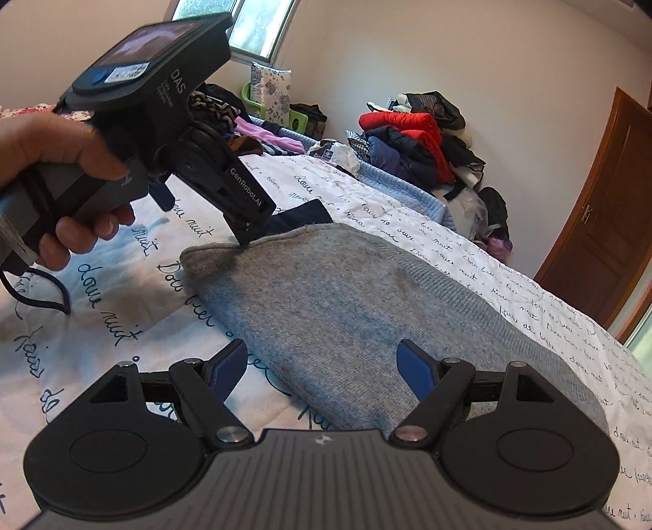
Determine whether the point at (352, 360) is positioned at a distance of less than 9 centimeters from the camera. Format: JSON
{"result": false}
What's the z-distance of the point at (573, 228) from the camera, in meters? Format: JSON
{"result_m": 1.770}
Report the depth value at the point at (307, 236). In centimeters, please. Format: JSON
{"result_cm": 32.5}
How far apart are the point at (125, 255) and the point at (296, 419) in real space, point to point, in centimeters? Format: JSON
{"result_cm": 19.6}
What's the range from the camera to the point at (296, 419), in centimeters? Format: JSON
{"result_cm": 16.2}
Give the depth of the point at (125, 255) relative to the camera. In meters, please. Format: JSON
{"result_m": 0.226}
